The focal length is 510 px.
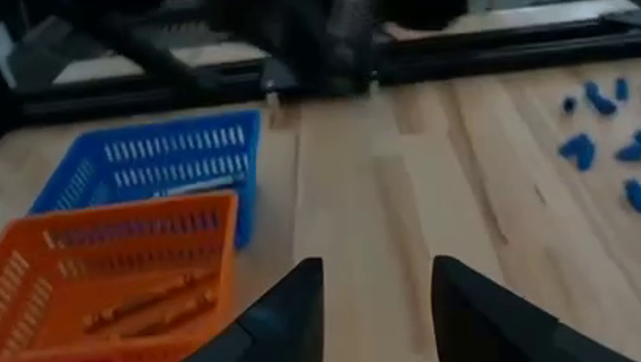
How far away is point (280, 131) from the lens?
497mm

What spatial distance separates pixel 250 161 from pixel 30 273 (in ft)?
0.53

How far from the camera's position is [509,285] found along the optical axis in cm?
31.0

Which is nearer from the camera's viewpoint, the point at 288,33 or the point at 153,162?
the point at 288,33

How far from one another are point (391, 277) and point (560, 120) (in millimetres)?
239

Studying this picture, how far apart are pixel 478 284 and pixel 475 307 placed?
1.0 cm

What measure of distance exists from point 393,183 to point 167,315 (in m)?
0.20

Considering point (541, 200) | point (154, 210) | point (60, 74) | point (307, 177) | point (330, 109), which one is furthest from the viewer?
point (60, 74)

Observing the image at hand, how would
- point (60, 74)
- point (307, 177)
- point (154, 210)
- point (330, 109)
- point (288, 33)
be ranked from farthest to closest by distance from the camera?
point (60, 74)
point (330, 109)
point (307, 177)
point (154, 210)
point (288, 33)

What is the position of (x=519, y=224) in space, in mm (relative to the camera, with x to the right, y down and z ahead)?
(139, 30, 352)

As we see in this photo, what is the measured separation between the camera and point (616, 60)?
528mm

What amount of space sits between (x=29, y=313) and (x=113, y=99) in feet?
1.00

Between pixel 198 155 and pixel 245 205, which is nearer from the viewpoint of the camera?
pixel 245 205

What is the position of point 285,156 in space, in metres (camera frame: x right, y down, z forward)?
(-0.031, -0.022, 0.459)

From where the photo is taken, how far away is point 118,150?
0.43 m

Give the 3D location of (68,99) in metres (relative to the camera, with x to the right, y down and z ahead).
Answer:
(-0.287, -0.092, 0.585)

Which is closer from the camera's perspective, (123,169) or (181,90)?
(123,169)

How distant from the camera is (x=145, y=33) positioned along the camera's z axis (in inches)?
21.21

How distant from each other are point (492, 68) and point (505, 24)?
11.3 cm

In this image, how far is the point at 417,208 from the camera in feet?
1.25

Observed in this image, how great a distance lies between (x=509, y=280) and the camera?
0.31 m

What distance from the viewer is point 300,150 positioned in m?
0.47

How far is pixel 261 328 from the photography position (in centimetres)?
7.2
